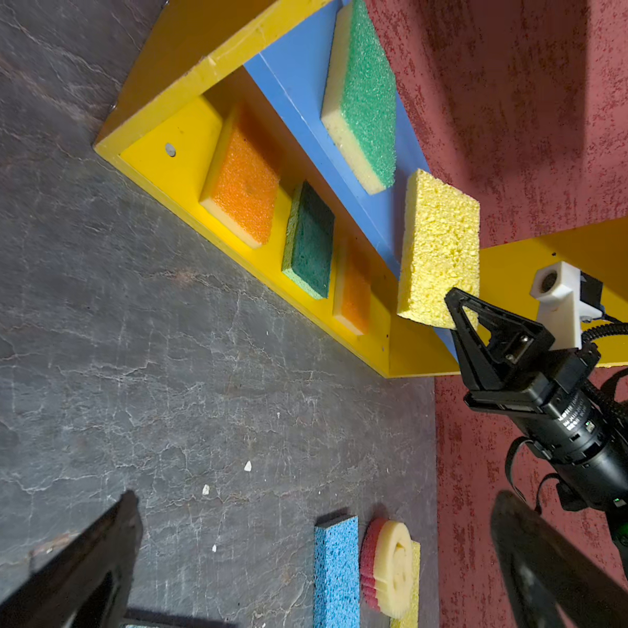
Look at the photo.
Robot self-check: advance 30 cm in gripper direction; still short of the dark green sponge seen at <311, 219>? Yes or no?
Yes
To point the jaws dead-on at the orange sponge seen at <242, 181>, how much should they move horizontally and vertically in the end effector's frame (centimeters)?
The gripper should go 6.3 cm left and 4.3 cm up.
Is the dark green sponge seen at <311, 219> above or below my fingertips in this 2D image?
In the 2D image, the dark green sponge seen at <311, 219> is above the fingertips.
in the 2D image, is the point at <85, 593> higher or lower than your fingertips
The point at <85, 593> is lower in the 2D image.
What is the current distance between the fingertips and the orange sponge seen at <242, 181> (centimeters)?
Around 28.3 cm, I'd say.
